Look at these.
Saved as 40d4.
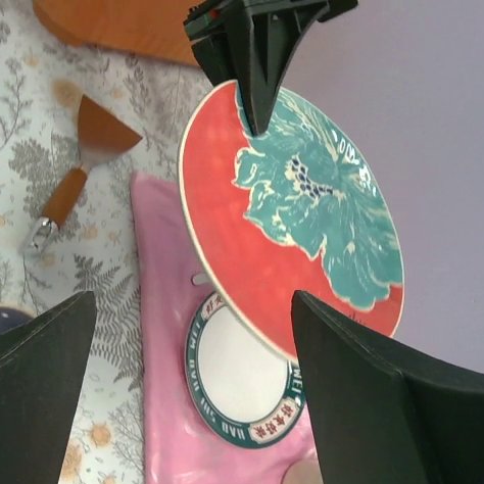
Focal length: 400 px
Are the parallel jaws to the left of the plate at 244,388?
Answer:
yes
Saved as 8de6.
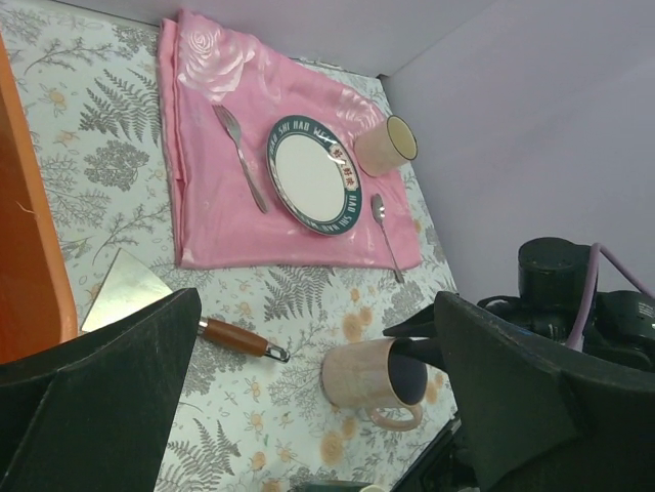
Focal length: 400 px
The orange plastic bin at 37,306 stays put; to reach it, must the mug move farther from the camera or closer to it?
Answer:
closer
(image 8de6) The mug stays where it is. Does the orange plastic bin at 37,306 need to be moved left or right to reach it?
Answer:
right
